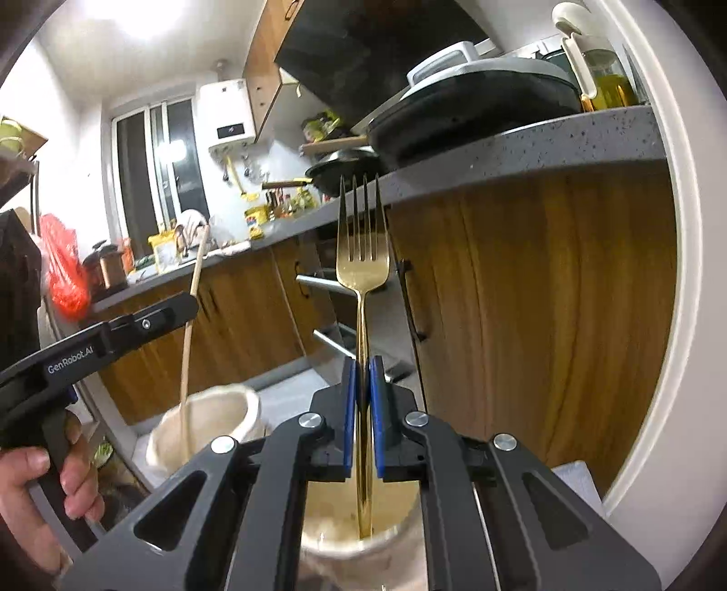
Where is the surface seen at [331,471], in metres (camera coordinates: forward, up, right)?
(0.065, -0.047, -0.008)

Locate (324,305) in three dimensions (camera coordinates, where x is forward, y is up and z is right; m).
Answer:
(0.956, -0.026, -0.124)

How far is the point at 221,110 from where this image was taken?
1447 millimetres

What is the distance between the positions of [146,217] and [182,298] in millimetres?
2110

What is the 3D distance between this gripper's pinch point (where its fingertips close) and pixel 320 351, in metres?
1.15

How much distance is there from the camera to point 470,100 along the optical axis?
0.740 ft

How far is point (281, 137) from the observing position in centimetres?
161.7

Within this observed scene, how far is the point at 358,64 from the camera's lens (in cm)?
84.5

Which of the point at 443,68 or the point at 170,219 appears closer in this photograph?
the point at 443,68

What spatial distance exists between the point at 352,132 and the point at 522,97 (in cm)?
126.3

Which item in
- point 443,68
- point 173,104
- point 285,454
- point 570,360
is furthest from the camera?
point 173,104

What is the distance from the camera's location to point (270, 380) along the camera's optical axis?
4.895 ft

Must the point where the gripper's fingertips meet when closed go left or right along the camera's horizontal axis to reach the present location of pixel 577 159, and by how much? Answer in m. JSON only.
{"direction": "right", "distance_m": 0.180}

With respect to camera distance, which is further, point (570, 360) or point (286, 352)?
point (286, 352)

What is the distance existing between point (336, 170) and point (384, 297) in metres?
0.65

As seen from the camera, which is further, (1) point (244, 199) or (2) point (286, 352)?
(1) point (244, 199)

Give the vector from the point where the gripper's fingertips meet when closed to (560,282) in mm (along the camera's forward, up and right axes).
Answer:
(112, 53, 211)

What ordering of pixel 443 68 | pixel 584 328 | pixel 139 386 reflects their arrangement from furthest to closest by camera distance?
pixel 139 386 > pixel 443 68 > pixel 584 328

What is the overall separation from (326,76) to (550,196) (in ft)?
4.04

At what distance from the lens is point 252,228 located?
1.66 meters

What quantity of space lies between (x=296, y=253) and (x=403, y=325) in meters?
0.61

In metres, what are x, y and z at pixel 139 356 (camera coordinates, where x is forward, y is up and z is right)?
(1.101, -0.302, -1.150)

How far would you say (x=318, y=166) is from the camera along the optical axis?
982 mm

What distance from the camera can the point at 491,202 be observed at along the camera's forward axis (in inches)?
11.24

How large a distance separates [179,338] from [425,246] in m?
1.33

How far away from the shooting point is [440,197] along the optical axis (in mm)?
354

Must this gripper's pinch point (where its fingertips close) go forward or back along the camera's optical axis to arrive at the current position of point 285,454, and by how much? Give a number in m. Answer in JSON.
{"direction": "back", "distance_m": 0.066}
